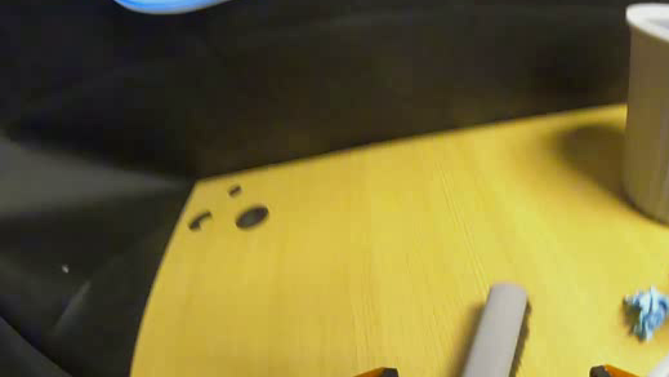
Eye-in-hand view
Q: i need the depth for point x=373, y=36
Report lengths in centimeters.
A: approximately 46.6 cm
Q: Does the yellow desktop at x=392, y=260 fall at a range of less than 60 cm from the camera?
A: yes
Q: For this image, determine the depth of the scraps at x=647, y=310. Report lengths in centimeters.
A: approximately 28.0 cm
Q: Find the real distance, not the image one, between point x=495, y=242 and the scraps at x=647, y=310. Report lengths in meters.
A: approximately 0.193 m
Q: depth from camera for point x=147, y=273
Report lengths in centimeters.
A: approximately 53.4 cm
